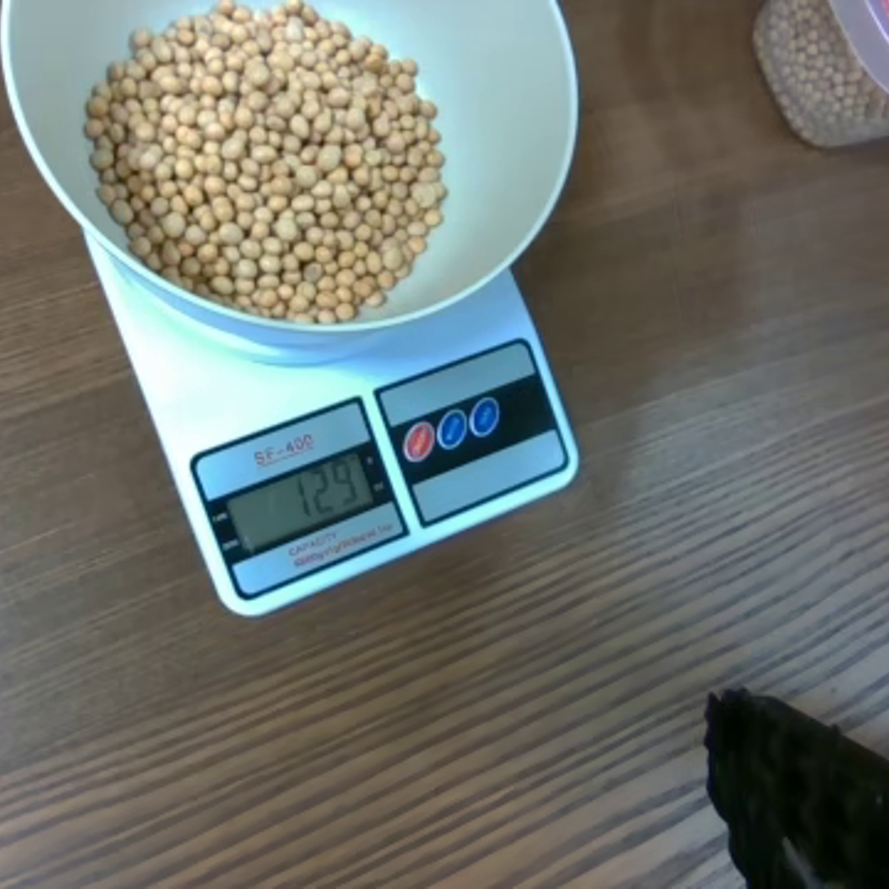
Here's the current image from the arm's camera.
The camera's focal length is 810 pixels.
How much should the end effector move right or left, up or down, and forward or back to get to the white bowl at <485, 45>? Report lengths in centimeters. 4.4 cm to the right / 7.5 cm up / 23.8 cm forward
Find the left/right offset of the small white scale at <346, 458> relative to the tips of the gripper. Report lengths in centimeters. 0.4 cm to the left
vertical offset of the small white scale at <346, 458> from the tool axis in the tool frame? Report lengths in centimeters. 6.4 cm down
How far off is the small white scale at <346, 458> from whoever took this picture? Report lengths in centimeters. 29.9 cm
